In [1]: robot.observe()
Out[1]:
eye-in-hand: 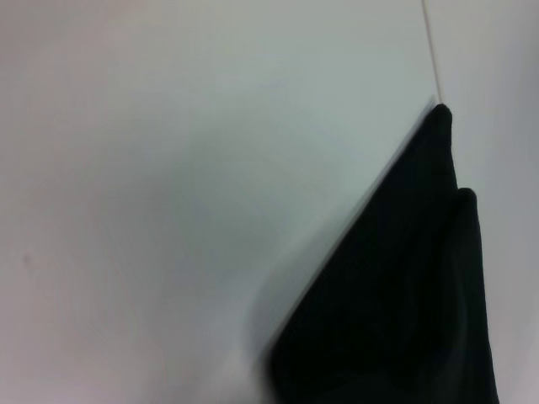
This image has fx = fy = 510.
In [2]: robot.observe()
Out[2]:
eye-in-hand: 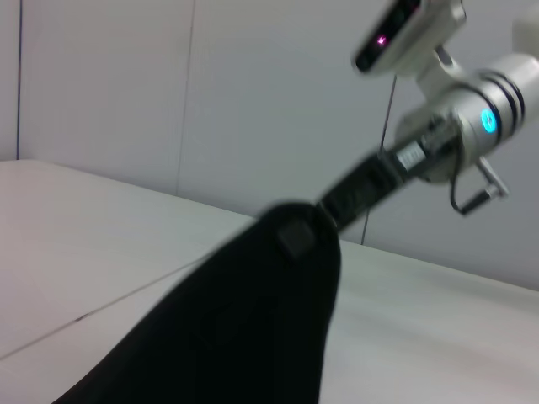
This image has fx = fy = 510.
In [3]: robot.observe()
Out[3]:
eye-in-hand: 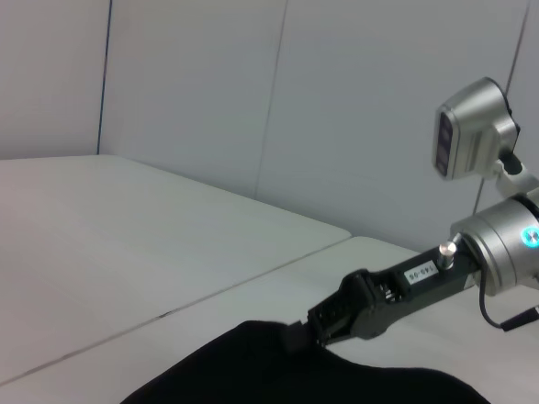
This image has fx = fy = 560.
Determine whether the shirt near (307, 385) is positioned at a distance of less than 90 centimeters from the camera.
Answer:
Yes
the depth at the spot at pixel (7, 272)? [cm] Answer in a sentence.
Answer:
Seen from the camera, the spot at pixel (7, 272) lies at a depth of 56.0 centimeters.
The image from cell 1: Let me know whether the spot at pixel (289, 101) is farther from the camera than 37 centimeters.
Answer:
No
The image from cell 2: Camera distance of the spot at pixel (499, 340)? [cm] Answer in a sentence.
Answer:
The spot at pixel (499, 340) is at a depth of 59.6 centimeters.
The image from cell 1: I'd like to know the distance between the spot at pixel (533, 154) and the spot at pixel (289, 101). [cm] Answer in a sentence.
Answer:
The Euclidean distance from the spot at pixel (533, 154) to the spot at pixel (289, 101) measures 48.6 centimeters.
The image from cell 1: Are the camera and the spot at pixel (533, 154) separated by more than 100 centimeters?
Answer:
No
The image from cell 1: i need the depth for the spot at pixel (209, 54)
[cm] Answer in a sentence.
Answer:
The distance between the lens and the spot at pixel (209, 54) is 15.4 centimeters.
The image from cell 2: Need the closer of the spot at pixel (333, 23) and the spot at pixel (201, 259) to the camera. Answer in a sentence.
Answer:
For the spot at pixel (333, 23) versus the spot at pixel (201, 259), closer to the camera is the spot at pixel (201, 259).
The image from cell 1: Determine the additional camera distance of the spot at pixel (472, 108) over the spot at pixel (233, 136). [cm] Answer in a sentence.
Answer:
With the spot at pixel (233, 136) set to zero depth, the spot at pixel (472, 108) sits at 21.5 centimeters.
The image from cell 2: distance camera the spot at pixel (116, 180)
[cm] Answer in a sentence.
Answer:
Measured from the camera, the spot at pixel (116, 180) is 105.7 centimeters away.
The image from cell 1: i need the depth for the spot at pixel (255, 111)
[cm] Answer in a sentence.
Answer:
Seen from the camera, the spot at pixel (255, 111) lies at a depth of 17.2 centimeters.
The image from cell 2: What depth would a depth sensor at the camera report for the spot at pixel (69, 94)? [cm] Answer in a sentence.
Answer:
The camera's distance to the spot at pixel (69, 94) comes out to 105.5 centimeters.
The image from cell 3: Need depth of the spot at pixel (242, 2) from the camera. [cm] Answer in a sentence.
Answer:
Measured from the camera, the spot at pixel (242, 2) is 99.0 centimeters away.
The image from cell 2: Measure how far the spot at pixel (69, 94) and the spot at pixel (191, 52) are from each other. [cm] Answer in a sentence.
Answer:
The direct distance between the spot at pixel (69, 94) and the spot at pixel (191, 52) works out to 29.2 centimeters.
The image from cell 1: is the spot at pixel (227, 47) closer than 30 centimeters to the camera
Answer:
Yes
